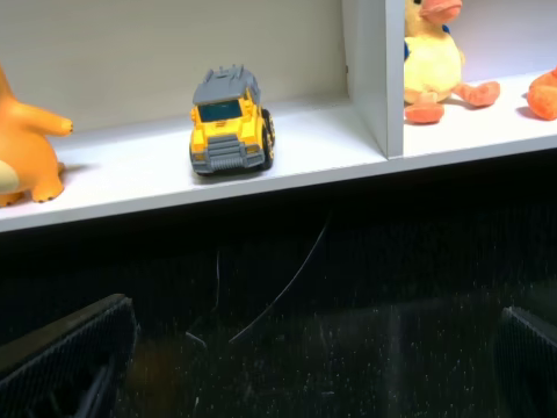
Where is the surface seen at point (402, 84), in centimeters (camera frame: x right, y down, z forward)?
(8.8, -8.8, 26.2)

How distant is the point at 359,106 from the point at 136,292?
280 mm

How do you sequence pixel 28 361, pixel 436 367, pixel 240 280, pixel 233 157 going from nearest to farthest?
pixel 28 361 → pixel 436 367 → pixel 233 157 → pixel 240 280

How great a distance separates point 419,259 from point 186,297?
0.21 metres

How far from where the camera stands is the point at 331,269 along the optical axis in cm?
33.4

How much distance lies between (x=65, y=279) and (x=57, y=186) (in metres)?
0.11

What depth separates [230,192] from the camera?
0.997ft

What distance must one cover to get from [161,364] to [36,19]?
387 millimetres

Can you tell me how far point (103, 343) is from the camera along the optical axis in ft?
0.28

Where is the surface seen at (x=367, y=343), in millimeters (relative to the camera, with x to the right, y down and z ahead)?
(64, 96, 265)

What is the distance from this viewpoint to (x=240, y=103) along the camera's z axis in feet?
0.93

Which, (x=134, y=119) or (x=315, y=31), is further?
(x=134, y=119)

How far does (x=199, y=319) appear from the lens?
1.019 feet

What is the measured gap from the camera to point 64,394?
0.08 meters

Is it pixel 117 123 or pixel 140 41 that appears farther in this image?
pixel 117 123

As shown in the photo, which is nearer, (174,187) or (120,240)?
(174,187)

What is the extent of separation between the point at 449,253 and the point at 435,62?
17.2 cm

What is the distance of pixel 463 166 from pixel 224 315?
1.055 ft

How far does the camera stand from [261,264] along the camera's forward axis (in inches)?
14.04

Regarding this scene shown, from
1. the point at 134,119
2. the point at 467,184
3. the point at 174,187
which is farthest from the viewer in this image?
the point at 134,119

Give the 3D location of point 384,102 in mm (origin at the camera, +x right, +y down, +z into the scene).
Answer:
(79, -79, 276)

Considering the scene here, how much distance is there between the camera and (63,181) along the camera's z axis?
0.36 meters

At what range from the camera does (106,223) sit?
46.3 centimetres
